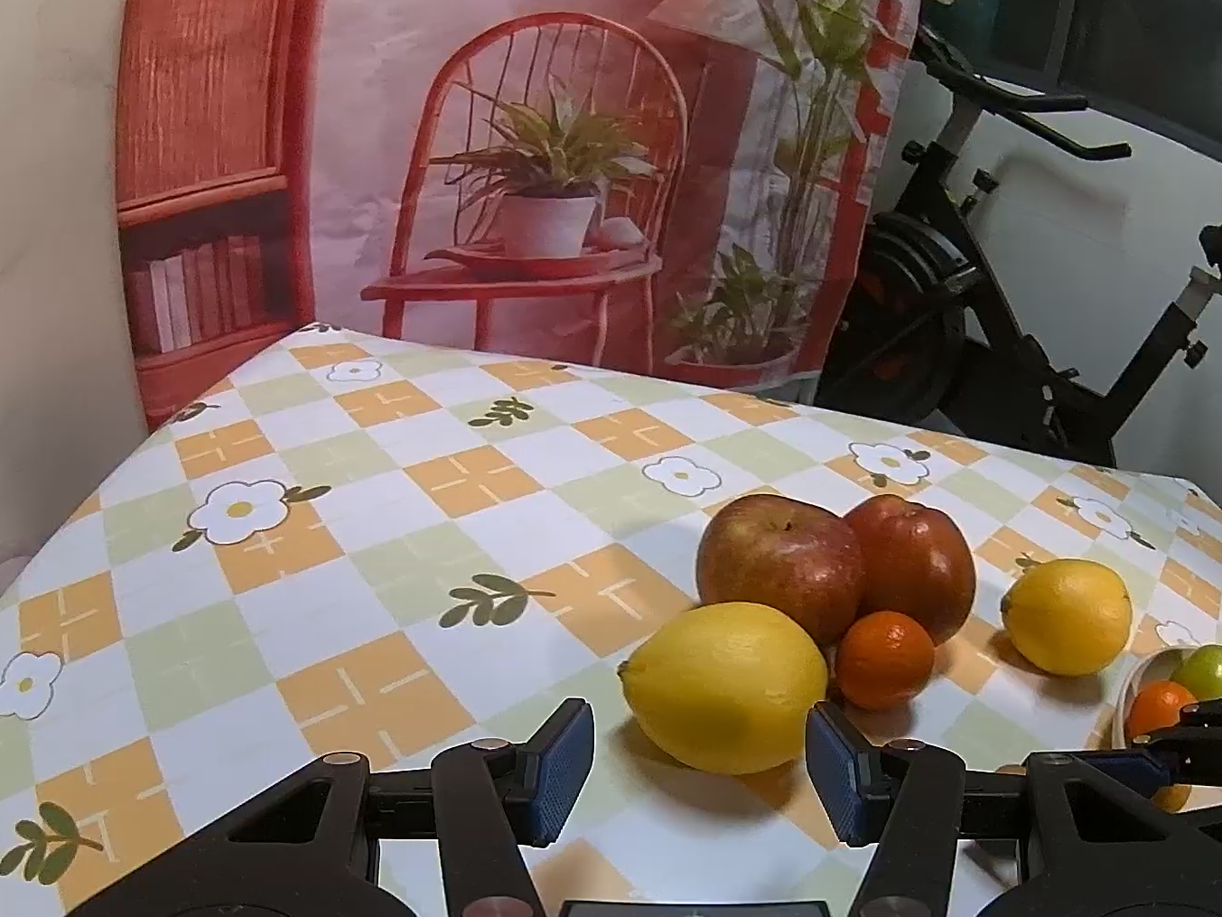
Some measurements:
the large lemon @ (722, 685)_width (cm): 5.8
farther from viewpoint the large lemon @ (722, 685) vs the exercise bike: exercise bike
